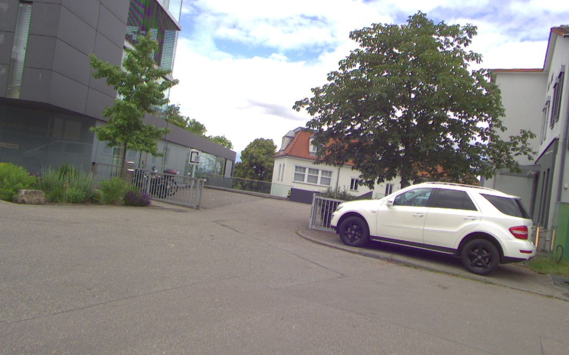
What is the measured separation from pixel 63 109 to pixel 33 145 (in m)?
3.46

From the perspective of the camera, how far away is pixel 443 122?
40.3ft

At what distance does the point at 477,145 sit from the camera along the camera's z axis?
11.8 meters

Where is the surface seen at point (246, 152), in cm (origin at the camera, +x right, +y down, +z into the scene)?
(-678, -431, 7180)

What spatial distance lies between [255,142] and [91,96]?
5661 cm

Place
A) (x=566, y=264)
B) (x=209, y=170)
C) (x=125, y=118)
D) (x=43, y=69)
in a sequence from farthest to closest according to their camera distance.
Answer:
(x=209, y=170) → (x=43, y=69) → (x=125, y=118) → (x=566, y=264)

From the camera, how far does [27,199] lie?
9988 mm

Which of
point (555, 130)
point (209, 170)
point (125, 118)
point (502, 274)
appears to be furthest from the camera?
point (209, 170)

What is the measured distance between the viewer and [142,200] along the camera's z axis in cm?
1287

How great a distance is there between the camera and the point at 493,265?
7.89 meters

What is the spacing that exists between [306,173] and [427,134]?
1112 inches

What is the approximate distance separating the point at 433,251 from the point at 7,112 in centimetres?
1763

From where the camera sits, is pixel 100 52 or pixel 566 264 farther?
pixel 100 52

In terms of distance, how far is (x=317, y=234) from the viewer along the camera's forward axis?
37.6ft

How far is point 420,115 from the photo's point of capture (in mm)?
12308

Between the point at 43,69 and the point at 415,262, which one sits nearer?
the point at 415,262

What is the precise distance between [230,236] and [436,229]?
4675 mm

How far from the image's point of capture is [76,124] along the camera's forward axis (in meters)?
17.1

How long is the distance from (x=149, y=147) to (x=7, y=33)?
5929 millimetres

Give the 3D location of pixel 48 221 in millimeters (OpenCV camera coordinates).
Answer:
(-4516, 811, 7864)

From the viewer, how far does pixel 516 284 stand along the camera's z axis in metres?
7.64

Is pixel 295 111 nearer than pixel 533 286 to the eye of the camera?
No

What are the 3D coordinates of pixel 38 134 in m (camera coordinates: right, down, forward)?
(-10.27, -1.75, 17.15)
